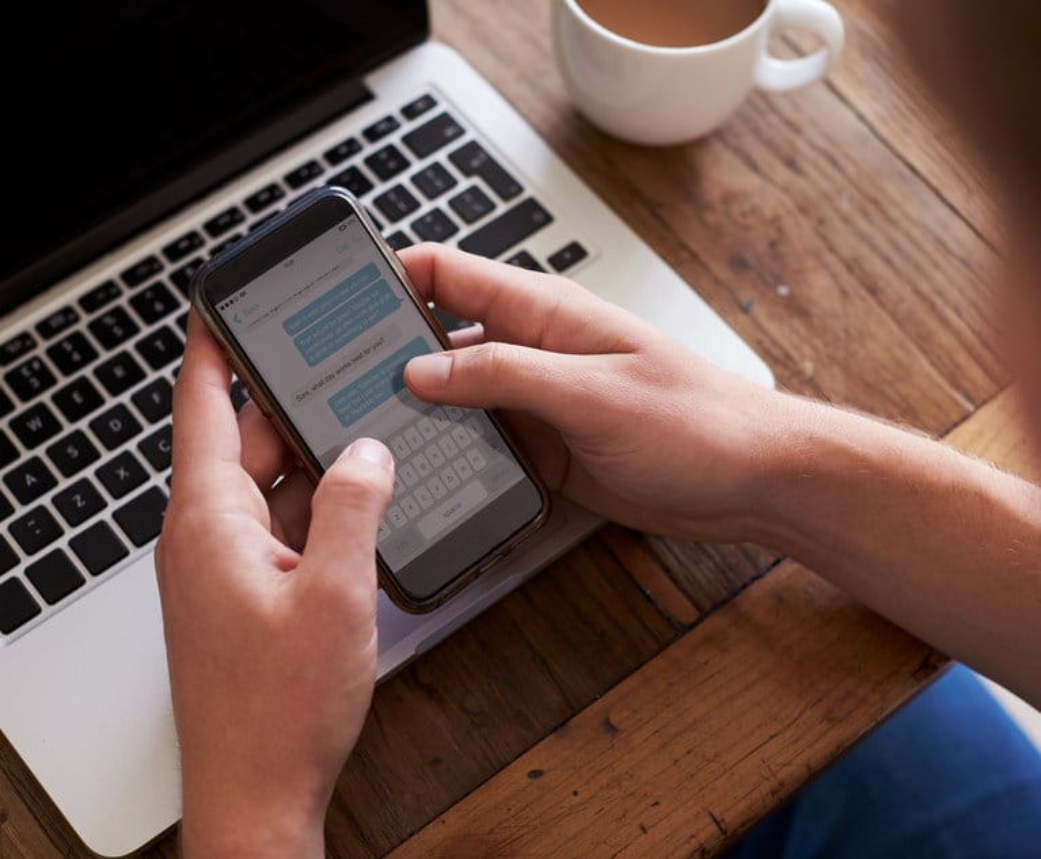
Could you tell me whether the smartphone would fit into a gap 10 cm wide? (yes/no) Yes.
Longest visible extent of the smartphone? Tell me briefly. Approximately 14.3 cm.
